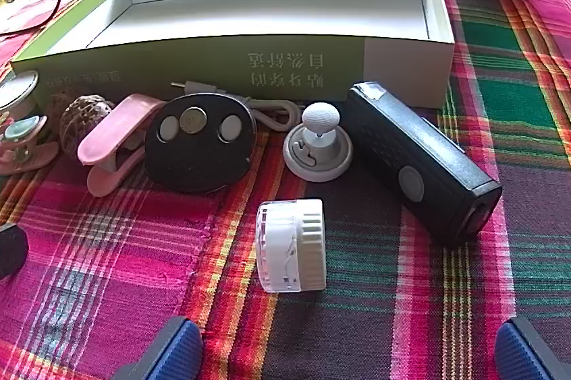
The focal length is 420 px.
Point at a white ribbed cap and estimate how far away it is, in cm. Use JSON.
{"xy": [291, 246], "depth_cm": 11.2}
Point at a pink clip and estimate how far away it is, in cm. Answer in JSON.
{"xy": [115, 143], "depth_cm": 14.3}
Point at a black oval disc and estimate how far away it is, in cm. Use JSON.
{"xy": [199, 150], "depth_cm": 15.1}
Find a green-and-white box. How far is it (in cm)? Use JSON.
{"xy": [239, 56], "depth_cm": 17.0}
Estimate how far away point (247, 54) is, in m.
0.169
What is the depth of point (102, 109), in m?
0.153
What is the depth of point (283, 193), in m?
0.155
